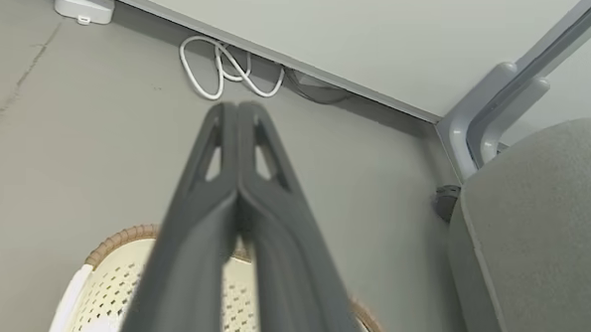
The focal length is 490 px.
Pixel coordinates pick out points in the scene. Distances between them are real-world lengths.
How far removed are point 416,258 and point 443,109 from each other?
0.995ft

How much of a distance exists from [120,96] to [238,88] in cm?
21.9

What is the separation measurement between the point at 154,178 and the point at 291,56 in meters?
0.34

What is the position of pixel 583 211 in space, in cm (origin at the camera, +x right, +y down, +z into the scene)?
(31.9, 4.7, 58.0)

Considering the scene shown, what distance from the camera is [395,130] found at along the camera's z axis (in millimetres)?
1004

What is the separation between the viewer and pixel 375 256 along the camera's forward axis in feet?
2.52

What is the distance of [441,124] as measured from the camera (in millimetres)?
974

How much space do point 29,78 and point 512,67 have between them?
78.8 centimetres

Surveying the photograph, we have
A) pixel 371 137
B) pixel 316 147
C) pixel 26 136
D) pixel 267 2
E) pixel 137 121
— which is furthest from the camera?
pixel 371 137

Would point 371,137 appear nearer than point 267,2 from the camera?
No

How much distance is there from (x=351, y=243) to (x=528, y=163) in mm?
267

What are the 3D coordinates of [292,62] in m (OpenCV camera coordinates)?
(-0.004, -0.184, 0.845)

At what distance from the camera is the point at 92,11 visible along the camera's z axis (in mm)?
747

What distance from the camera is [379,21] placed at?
78.9cm

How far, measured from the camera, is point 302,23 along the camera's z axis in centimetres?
78.5

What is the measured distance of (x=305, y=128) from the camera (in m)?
0.86

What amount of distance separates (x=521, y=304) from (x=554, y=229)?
0.309ft

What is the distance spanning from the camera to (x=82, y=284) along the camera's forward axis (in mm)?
354

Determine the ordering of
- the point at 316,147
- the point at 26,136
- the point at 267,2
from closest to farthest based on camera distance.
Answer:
1. the point at 26,136
2. the point at 267,2
3. the point at 316,147

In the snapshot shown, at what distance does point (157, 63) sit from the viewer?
77.9cm

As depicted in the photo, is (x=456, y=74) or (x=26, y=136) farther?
(x=456, y=74)

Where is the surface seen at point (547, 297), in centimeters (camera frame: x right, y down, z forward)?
(27.4, 14.0, 58.2)

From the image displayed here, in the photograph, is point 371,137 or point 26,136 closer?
point 26,136
